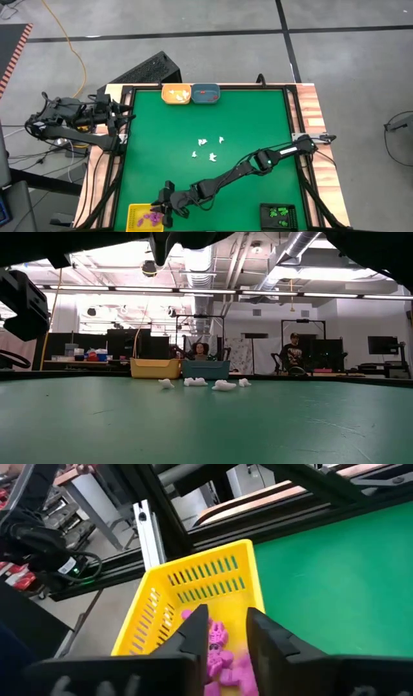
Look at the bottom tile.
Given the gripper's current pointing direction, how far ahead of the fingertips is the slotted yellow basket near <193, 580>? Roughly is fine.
about 0.10 m

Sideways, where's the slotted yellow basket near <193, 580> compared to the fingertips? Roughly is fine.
left: 0.03 m

